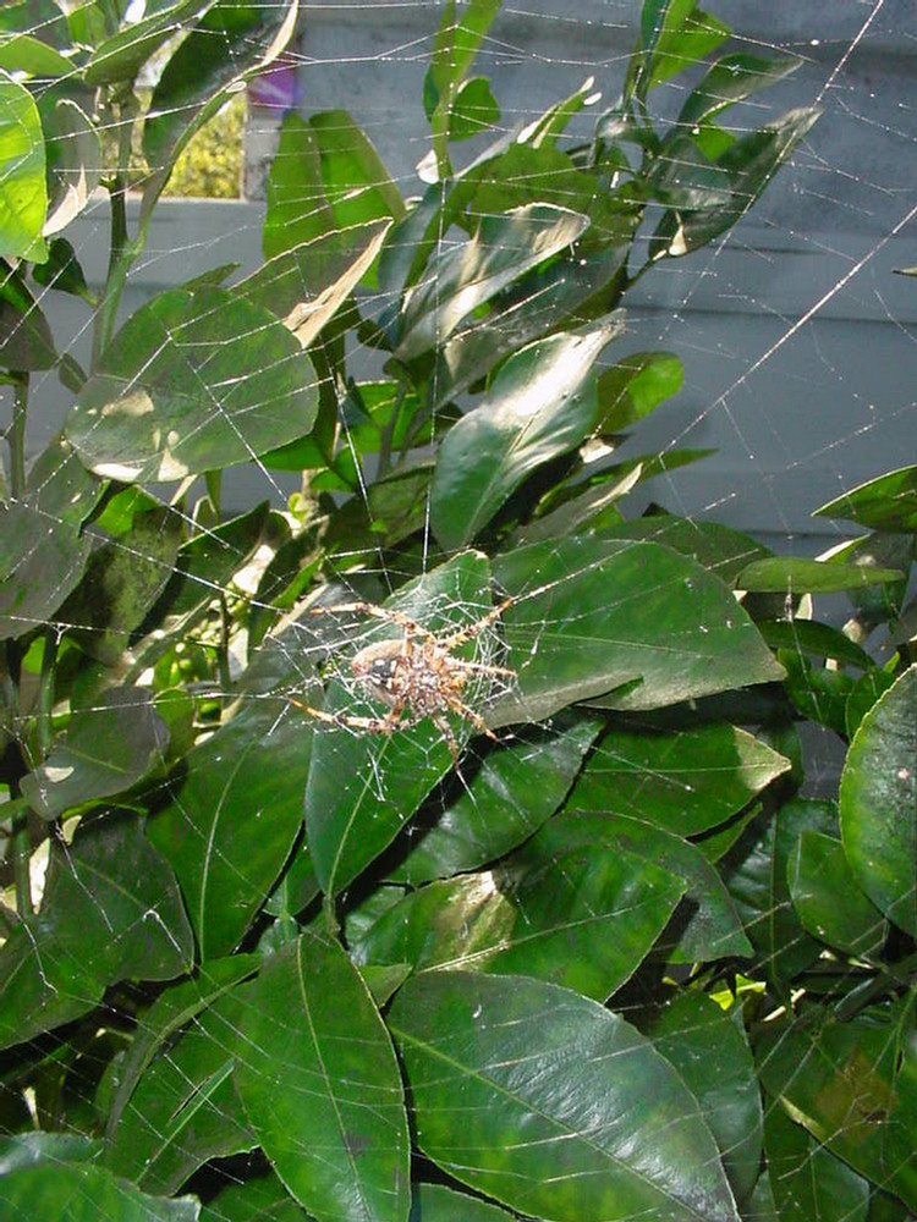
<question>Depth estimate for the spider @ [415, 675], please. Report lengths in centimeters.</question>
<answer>Around 40.7 centimeters.</answer>
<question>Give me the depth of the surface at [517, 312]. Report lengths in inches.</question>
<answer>Around 15.8 inches.</answer>
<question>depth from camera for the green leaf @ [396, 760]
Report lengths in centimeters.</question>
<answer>Around 33.7 centimeters.</answer>
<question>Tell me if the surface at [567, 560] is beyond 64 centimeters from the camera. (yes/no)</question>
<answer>No.</answer>
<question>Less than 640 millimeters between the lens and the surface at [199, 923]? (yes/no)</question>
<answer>Yes.</answer>
